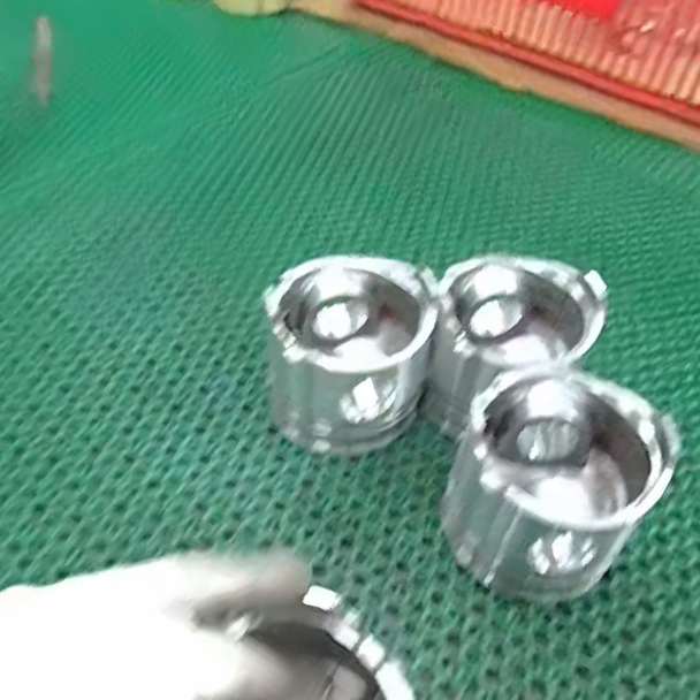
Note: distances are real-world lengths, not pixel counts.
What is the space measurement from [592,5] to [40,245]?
565 millimetres

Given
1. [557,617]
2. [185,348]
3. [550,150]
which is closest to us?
[557,617]

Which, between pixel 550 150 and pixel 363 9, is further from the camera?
pixel 363 9

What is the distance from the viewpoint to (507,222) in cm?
56.4

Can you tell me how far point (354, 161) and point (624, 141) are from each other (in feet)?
0.897

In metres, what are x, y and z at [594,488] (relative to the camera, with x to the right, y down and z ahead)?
(0.128, 0.073, 0.360)

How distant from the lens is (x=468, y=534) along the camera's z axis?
377 millimetres

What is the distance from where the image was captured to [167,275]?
0.504 m

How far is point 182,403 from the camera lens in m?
0.421

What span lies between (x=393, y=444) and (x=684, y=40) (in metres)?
0.515

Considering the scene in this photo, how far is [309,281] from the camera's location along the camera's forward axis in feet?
1.328

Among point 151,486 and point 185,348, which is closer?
point 151,486

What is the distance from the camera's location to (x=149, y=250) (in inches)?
20.50

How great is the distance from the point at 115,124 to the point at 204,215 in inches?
6.19

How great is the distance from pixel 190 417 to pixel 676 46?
1.898 ft

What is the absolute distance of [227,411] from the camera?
418 mm

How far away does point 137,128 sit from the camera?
633 millimetres

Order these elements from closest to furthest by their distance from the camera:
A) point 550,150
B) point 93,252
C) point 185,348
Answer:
point 185,348, point 93,252, point 550,150

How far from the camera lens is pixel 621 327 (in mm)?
484

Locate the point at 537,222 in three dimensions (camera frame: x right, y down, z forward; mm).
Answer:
(155, -106, 569)

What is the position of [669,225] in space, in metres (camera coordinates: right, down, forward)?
(0.268, -0.105, 0.575)

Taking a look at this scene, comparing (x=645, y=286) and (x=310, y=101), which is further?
(x=310, y=101)

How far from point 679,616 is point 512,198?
1.179ft
